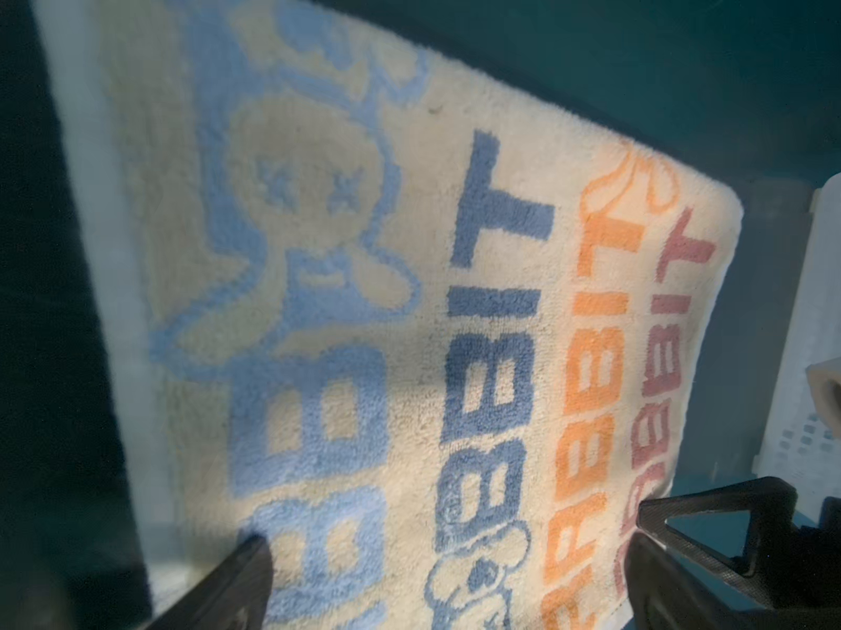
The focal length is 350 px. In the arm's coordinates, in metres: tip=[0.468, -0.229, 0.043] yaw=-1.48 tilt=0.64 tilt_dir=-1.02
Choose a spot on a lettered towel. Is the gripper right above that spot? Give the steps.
Lettered towel: pixel (406, 276)
Going straight down, the gripper lands at: (403, 483)
Offset right in the image ≈ 0.002 m
Offset up in the image ≈ 0.062 m
Image right, in the arm's axes = (cos(yaw), sin(yaw)) = (cos(-1.48), sin(-1.48)) = (0.091, -0.996)
Image up, in the arm's axes = (-sin(yaw), cos(yaw)) = (0.996, 0.091)
Move = offset right · image right + offset up · image up = 0.002 · (0.091, -0.996) + 0.062 · (0.996, 0.091) = (0.062, 0.004) m
New position = tip + move = (0.468, -0.229) + (0.062, 0.004) = (0.530, -0.225) m
Length of the move = √(0.062² + 0.004²) = 0.062 m
Lined up (within 0.02 m)? 0.062 ≥ 0.02, so no
